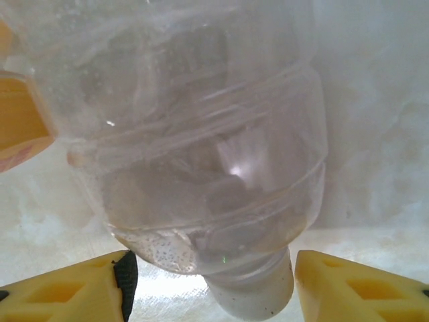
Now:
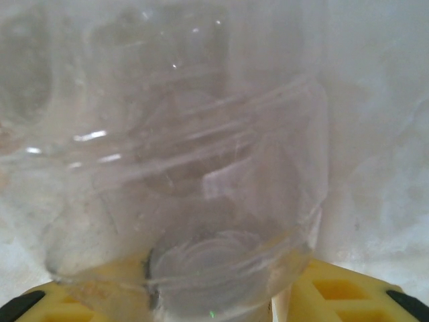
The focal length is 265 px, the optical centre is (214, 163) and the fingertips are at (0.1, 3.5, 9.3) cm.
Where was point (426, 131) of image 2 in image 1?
[410, 129]
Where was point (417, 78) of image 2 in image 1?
[402, 84]
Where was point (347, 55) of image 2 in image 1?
[339, 61]
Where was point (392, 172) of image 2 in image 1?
[379, 165]
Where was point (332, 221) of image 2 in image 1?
[326, 209]
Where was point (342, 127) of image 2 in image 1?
[334, 125]
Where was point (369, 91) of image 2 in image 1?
[358, 93]
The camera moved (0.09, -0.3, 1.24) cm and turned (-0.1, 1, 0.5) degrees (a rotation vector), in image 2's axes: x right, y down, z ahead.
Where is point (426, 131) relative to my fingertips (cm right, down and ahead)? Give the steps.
Match in image 1: (410, 129)
Lens distortion: small
With the camera's turn undone = (410, 129) rotated by (0.1, -1, -0.5) degrees = (403, 127)
Parallax in x = 403 - 426 = -23 px
Pixels from centre = 403 - 214 = 189 px
Depth = (focal length * move right - pixels from centre * move ahead) / parallax = (265 * 0.09 - 189 * 1.24) / (-23) = (23.85 - 234.36) / (-23) = -210.51 / (-23) = 9.2 cm
Right of the camera = (x - centre x) * depth / focal length = (426 - 214) * 9.2 / 265 = 7.4 cm
Down from the camera = (y - centre y) * depth / focal length = (131 - 163) * 9.2 / 265 = -1.1 cm
From the fingertips = (right, down, depth) - fingertips = (7.4, -1.1, 9.2) - (0.1, 3.5, 9.3) = (7.3, -4.6, -0.1) cm
Between the fingers? no
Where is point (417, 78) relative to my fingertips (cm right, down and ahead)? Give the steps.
Match in image 1: (402, 84)
Lens distortion: small
With the camera's turn undone = (402, 84) rotated by (0.1, -1, -0.5) degrees = (395, 83)
Parallax in x = 395 - 417 = -22 px
Pixels from centre = 395 - 214 = 181 px
Depth = (focal length * move right - pixels from centre * move ahead) / parallax = (265 * 0.09 - 181 * 1.24) / (-22) = (23.85 - 224.44) / (-22) = -200.59 / (-22) = 9.1 cm
Right of the camera: about 7.1 cm
Down from the camera: about -3.0 cm
From the fingertips = (right, down, depth) - fingertips = (7.1, -3.0, 9.1) - (0.1, 3.5, 9.3) = (7.0, -6.5, -0.2) cm
Between the fingers? no
